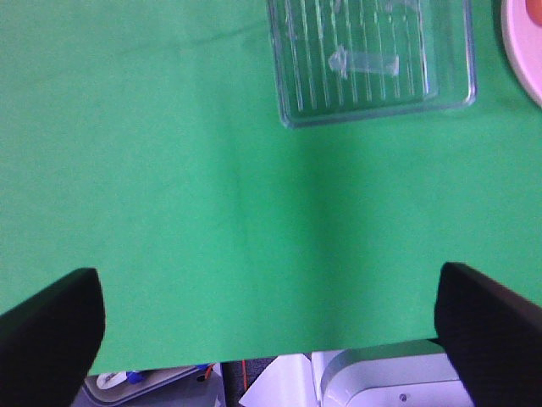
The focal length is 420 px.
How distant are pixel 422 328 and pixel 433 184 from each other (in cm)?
12.4

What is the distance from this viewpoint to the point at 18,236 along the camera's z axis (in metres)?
0.359

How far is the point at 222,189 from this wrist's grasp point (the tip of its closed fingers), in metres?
0.235

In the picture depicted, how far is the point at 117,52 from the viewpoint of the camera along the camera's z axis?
339 mm

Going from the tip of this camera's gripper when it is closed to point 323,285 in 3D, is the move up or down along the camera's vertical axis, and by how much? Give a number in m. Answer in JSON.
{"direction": "down", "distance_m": 0.054}

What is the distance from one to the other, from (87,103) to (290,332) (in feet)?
0.844

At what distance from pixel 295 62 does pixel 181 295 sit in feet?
0.716

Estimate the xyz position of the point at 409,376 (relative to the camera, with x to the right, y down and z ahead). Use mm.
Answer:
(196, 267, 590)

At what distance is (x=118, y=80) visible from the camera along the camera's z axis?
1.121 feet

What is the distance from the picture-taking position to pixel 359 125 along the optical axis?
0.341 metres

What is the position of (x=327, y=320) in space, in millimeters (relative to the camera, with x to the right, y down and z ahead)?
(50, 117, 362)

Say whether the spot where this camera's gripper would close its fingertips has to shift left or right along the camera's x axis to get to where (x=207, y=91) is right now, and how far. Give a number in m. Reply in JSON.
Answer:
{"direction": "left", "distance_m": 0.051}

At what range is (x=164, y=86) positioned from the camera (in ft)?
1.120

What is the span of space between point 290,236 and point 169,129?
13.4cm

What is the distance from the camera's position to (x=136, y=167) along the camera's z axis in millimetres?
350

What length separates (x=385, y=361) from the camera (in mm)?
607

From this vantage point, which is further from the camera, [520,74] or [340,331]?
[340,331]

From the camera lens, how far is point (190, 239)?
35.6 centimetres

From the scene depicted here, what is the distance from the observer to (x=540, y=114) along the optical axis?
336 millimetres

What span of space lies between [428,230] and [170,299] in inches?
8.95

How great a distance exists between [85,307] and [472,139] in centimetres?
32.0

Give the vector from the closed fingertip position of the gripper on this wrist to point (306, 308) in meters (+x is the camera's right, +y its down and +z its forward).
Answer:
(0.032, 0.074, 0.240)

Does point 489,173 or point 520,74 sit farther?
point 489,173

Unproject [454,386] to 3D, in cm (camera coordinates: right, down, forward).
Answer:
(25.5, 27.7, 58.2)
